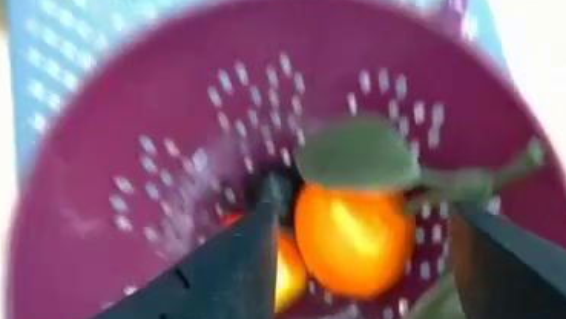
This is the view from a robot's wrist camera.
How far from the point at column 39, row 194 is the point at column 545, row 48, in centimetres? ~32.5 cm
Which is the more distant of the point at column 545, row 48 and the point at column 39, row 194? The point at column 545, row 48
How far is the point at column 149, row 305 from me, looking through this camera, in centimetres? ~6.5 cm
